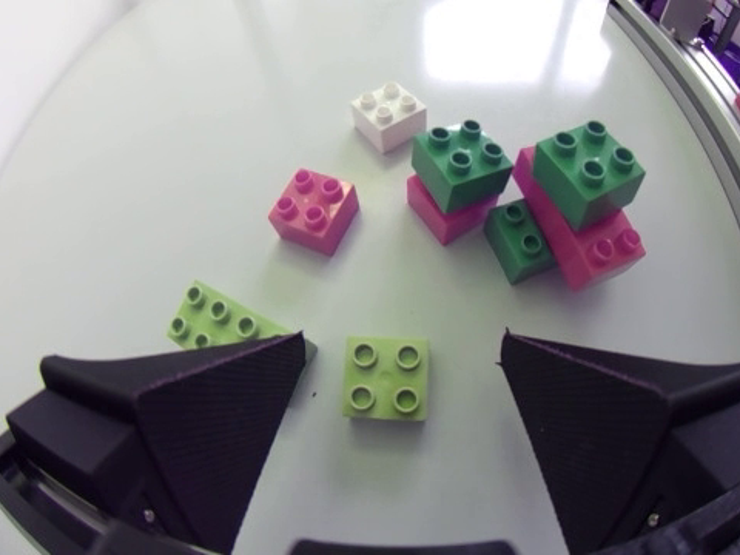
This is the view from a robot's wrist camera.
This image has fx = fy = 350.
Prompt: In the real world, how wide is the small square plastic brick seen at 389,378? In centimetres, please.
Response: About 3.0 cm

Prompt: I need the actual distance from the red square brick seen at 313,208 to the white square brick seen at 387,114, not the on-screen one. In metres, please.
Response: About 0.066 m

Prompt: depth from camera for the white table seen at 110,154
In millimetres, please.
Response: About 214 mm

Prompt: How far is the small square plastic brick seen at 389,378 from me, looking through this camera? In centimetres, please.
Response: About 12.0 cm

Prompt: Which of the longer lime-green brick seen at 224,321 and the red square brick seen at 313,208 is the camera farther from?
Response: The red square brick

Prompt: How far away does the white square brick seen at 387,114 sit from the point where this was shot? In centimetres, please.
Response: About 17.5 cm

